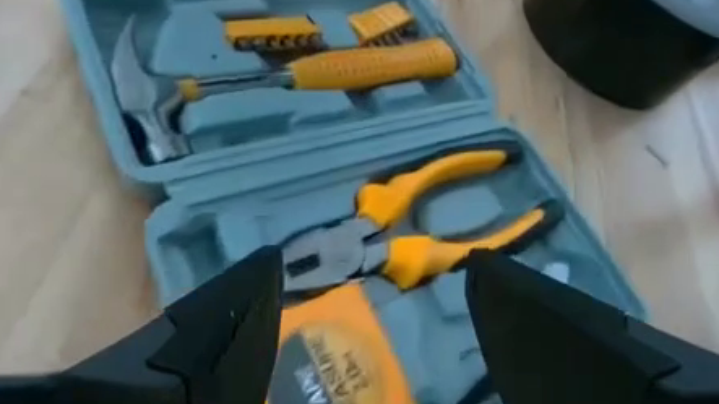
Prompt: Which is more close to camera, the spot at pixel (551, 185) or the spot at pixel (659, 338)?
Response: spot at pixel (659, 338)

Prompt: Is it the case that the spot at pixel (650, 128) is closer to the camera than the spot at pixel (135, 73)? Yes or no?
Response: No

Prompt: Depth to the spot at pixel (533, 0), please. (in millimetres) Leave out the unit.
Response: 400

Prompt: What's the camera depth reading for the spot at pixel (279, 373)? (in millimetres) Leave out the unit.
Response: 172

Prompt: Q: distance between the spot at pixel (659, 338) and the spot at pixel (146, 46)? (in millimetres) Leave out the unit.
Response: 230

